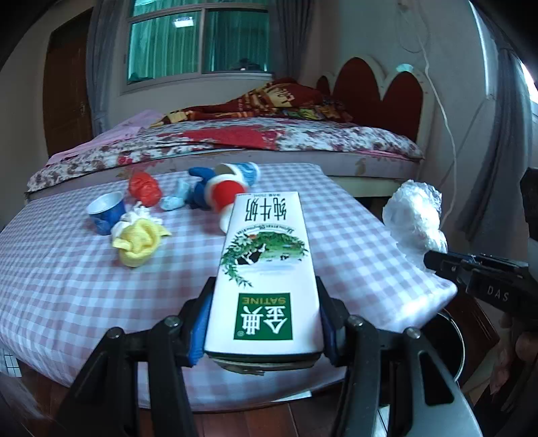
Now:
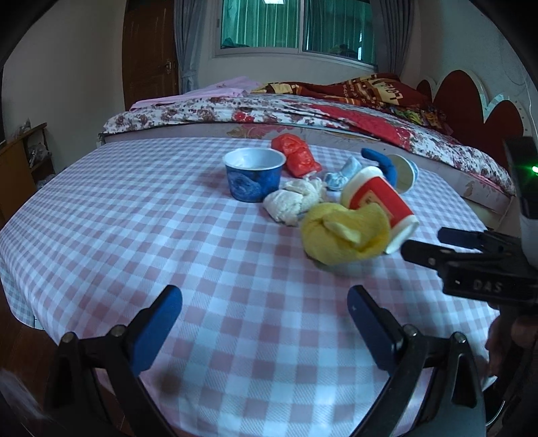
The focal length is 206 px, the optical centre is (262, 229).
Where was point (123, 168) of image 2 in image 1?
[41, 223]
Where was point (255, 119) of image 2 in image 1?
[133, 160]
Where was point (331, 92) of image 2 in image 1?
[227, 109]
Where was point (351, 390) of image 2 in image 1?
hidden
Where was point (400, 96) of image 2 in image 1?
[292, 97]
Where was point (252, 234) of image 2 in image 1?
[102, 256]
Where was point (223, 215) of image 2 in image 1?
[90, 247]
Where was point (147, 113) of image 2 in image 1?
[57, 169]
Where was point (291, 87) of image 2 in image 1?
[185, 114]
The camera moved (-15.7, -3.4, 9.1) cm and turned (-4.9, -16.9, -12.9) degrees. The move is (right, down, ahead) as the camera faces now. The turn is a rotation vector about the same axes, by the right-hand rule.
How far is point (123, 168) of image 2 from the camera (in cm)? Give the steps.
Same point in image 1: (41, 223)
Lens distortion: too large to triangulate
Estimated depth ≈ 36.0 cm
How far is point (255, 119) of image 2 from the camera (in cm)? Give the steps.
Same point in image 1: (133, 160)
Lens distortion: too large to triangulate
Estimated depth ≈ 51.2 cm
